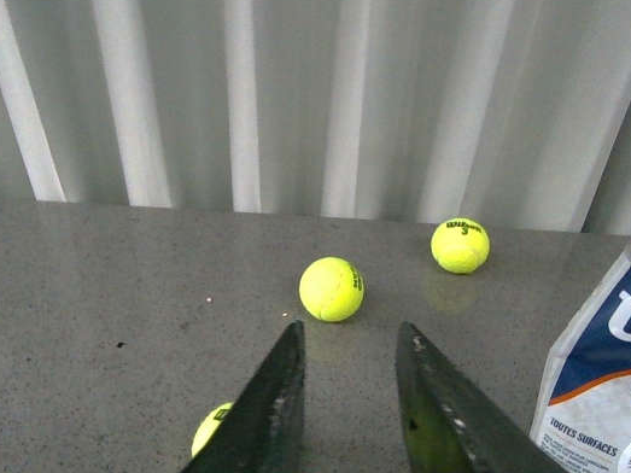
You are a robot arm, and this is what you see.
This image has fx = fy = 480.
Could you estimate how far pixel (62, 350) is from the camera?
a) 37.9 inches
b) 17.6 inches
b
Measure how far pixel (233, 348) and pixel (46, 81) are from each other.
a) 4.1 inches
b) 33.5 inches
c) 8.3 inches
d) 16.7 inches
d
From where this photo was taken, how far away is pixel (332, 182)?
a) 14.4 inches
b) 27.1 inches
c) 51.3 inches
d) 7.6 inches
b
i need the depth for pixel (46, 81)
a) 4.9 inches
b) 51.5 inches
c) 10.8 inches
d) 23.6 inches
d
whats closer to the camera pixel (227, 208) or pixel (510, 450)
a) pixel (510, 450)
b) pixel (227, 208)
a
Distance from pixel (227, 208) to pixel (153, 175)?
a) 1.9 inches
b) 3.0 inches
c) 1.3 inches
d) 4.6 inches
d
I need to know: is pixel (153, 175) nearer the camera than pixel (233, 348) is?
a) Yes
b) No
b
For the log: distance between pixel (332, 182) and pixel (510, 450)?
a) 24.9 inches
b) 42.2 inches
a
